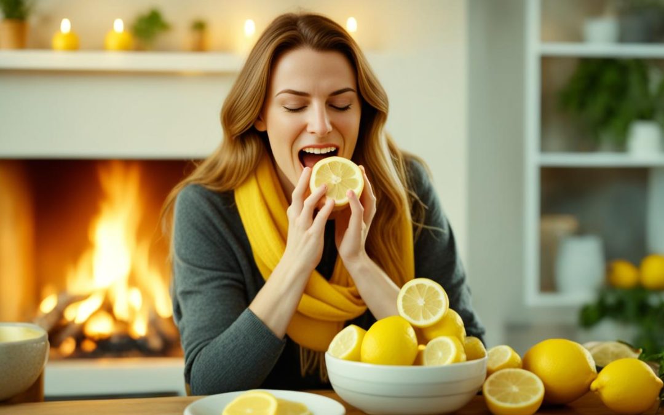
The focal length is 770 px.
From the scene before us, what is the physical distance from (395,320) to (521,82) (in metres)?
2.17

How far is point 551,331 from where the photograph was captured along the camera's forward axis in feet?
9.98

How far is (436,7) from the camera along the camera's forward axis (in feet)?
9.62

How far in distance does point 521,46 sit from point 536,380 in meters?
2.17

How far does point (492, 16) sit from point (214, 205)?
1709 mm

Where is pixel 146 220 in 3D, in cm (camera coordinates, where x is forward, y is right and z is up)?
(334, -81, -6)

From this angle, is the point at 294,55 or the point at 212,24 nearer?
the point at 294,55

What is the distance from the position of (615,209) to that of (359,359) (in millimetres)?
2438

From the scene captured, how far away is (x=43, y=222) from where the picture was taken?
3391 millimetres

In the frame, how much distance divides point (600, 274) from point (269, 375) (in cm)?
183

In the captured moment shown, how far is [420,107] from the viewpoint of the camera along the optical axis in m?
2.95

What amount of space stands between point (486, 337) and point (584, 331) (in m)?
0.40

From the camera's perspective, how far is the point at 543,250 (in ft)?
10.1

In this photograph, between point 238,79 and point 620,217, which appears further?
point 620,217

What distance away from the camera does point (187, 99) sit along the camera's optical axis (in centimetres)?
290

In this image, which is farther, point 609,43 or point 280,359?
point 609,43

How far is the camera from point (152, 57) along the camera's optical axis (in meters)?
2.81

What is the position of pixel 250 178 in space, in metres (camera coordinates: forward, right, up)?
(1.72, -0.18, 0.06)

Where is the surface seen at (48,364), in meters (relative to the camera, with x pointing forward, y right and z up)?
(2.95, -1.09, -0.60)

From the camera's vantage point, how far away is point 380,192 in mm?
1739

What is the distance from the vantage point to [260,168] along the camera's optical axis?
1.74 meters
